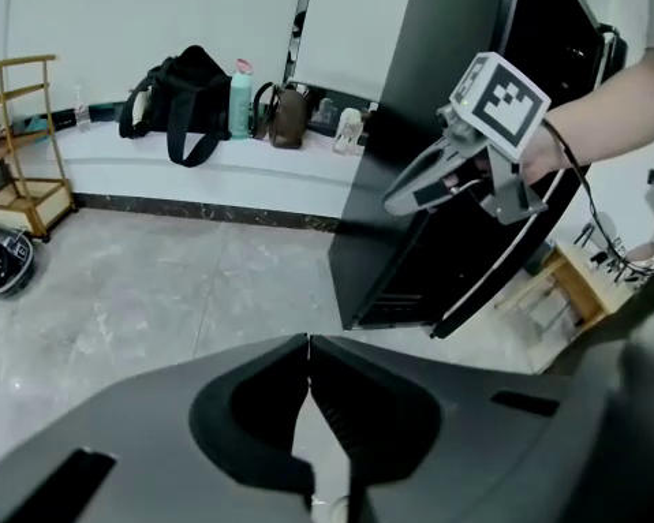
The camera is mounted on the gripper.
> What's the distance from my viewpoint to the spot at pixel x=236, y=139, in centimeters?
64.9 centimeters.
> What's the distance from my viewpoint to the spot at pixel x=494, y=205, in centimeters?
17.8 centimeters.
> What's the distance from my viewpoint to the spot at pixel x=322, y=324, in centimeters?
70.0 centimeters.
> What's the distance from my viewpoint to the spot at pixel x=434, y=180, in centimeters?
17.8 centimeters.
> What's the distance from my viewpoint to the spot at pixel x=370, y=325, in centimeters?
69.3 centimeters.
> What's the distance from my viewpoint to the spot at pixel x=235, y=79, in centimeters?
50.5 centimeters.
